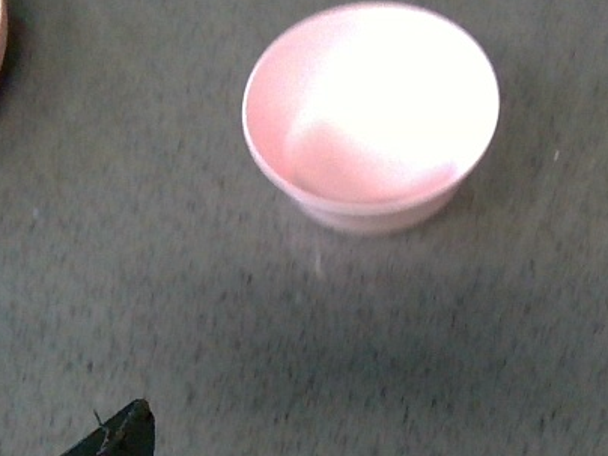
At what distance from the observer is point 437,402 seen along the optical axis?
0.252 metres

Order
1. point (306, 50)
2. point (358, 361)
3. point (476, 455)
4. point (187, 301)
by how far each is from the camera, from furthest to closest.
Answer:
point (306, 50), point (187, 301), point (358, 361), point (476, 455)

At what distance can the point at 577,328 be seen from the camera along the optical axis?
25.9 centimetres

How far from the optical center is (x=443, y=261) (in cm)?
28.4

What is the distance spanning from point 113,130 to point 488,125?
0.204 m

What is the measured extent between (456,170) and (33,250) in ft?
0.710

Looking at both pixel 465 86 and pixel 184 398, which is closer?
pixel 184 398

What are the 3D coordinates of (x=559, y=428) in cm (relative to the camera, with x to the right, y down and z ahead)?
(10.8, 8.5, 24.0)

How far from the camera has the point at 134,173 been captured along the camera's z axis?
1.087 ft

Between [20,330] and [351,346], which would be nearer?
[351,346]

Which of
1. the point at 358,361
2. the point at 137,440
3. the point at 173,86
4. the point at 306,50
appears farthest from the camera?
the point at 173,86

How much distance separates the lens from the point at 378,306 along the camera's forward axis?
0.910ft

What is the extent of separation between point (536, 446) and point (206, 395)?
0.477ft

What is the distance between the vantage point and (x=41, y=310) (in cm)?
29.9

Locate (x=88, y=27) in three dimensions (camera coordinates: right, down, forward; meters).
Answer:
(-0.132, -0.123, 0.392)

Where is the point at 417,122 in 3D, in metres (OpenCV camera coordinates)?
(0.061, -0.056, 0.325)

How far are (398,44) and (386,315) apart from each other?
0.142m

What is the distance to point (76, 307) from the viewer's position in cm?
29.7

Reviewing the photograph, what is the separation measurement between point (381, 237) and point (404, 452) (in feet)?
0.340

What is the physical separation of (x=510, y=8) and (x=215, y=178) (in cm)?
20.2

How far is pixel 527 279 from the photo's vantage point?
0.898ft

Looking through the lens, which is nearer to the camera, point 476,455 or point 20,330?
point 476,455

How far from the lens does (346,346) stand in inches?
10.63
